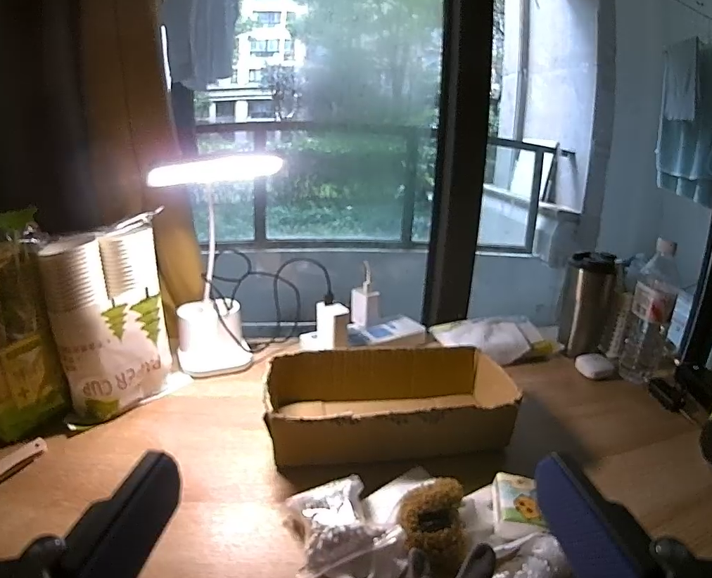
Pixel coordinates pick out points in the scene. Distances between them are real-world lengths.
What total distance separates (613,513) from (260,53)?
2.446 feet

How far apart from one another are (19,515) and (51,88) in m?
0.50

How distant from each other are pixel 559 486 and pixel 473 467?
1.137ft

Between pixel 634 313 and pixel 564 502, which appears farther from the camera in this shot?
pixel 634 313

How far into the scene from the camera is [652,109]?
5.495 feet

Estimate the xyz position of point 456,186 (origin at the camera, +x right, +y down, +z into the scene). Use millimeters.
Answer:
(171, -177, 712)

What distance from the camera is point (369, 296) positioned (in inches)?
25.57

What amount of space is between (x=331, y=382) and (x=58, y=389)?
335 millimetres

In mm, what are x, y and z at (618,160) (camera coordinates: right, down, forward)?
(1453, -755, 2015)

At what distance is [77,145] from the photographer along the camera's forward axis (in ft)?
1.50

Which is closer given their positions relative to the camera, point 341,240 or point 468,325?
point 468,325

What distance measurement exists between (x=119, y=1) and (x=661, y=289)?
0.82 metres

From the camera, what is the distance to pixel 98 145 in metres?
0.47

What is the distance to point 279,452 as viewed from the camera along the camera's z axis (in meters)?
0.39

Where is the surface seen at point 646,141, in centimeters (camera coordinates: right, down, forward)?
(148.4, -80.4, 176.5)

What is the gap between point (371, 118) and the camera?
2.321 ft

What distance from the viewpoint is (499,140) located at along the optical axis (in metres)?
2.19

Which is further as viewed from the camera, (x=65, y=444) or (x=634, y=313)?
(x=634, y=313)

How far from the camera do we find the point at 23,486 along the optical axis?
0.31 m

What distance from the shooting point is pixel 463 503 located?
12.83 inches

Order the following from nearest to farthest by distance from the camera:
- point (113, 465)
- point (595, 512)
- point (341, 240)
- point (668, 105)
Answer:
point (595, 512) < point (113, 465) < point (341, 240) < point (668, 105)

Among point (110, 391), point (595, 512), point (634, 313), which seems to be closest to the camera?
point (595, 512)

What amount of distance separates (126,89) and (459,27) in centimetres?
52.4
